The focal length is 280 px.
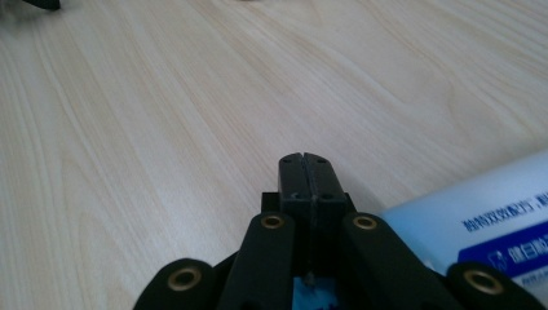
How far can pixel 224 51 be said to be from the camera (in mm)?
174

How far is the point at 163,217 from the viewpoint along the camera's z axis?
0.135 meters

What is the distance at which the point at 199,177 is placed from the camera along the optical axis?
14.1cm

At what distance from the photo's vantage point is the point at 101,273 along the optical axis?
0.424 ft

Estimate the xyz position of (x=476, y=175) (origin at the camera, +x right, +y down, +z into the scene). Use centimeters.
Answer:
(8.6, 0.9, 11.8)

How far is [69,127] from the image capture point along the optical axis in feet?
0.564

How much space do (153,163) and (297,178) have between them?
3.75 inches

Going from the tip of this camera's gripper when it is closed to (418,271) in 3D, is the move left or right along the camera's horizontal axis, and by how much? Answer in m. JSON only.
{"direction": "right", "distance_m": 0.019}

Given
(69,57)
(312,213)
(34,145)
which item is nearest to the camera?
(312,213)

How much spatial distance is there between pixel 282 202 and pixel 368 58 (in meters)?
0.111

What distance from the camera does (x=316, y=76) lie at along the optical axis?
15.4 centimetres

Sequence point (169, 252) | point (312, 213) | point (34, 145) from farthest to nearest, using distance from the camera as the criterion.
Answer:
1. point (34, 145)
2. point (169, 252)
3. point (312, 213)

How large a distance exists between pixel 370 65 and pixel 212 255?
124mm

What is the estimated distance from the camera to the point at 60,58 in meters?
0.202

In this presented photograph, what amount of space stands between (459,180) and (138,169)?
15.3cm

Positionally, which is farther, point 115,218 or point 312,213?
point 115,218

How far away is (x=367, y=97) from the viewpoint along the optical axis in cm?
14.2

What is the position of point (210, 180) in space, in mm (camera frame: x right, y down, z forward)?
(-31, 13, 139)

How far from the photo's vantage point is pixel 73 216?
145 millimetres

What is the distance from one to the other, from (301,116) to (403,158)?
0.052 m

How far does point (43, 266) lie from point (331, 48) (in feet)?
0.614

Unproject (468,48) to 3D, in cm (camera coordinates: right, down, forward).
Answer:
(10.1, -5.5, 14.4)

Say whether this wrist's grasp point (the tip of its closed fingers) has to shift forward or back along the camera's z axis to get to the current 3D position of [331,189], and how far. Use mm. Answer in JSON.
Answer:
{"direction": "back", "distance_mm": 32}

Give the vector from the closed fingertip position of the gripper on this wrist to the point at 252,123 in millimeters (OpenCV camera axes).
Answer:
(-20, -23, 36)

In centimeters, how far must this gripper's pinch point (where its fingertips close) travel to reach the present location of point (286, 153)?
2.7

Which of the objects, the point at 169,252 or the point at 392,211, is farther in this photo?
the point at 169,252

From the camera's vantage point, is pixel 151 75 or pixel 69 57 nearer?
pixel 151 75
